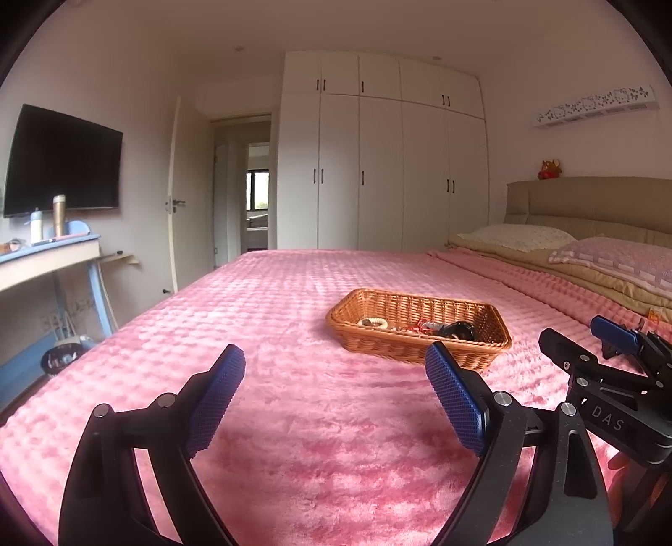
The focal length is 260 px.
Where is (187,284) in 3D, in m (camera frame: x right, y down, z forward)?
(-1.483, 0.060, 2.284)

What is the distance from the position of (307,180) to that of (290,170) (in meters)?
0.173

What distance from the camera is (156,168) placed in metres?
1.634

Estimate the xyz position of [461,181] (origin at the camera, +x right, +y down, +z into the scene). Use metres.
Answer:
(1.216, -0.937, 2.167)

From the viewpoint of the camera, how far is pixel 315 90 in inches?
74.90

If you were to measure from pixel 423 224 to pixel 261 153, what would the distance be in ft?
11.926

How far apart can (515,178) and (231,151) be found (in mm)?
3826

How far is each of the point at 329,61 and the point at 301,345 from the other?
2.597 metres

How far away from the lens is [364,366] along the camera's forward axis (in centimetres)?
36.1

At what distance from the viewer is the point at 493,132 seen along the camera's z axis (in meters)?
1.935

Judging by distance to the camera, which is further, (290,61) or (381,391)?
(290,61)

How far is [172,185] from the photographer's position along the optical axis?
1.855m

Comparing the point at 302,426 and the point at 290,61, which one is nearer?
the point at 302,426

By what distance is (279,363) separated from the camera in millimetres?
357

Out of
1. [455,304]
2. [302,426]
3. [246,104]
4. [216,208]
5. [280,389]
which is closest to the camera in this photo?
[302,426]

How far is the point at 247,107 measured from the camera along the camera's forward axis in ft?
7.493

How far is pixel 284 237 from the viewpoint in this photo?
86.15 inches
